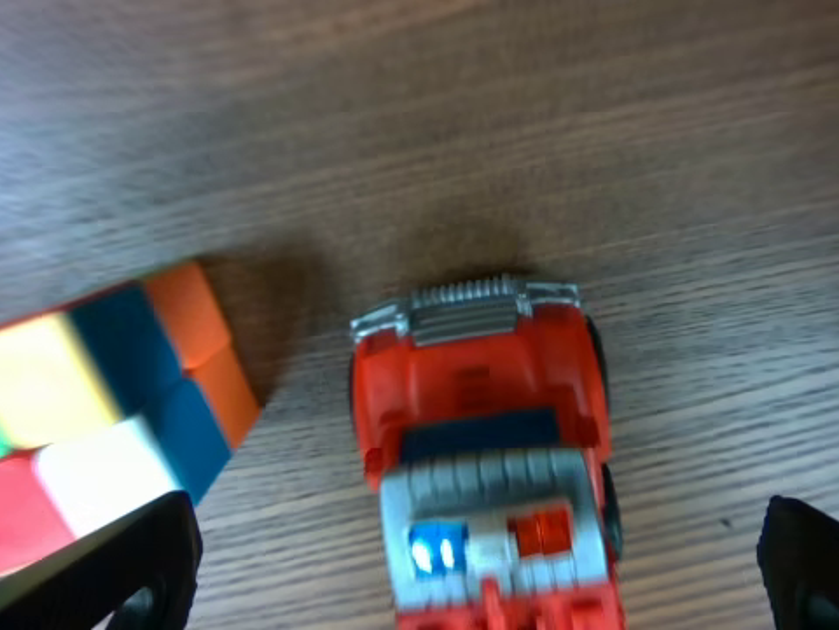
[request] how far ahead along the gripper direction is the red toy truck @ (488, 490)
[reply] It's 7 mm.
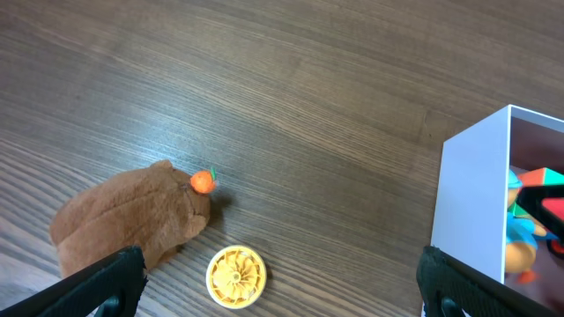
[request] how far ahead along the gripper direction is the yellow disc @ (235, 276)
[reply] It's 103 mm.
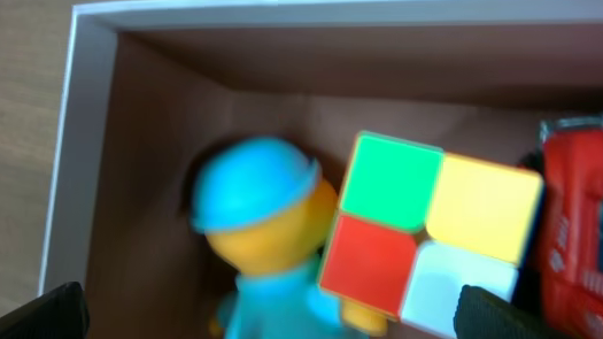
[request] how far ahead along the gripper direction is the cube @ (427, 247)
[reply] It's 14 mm.
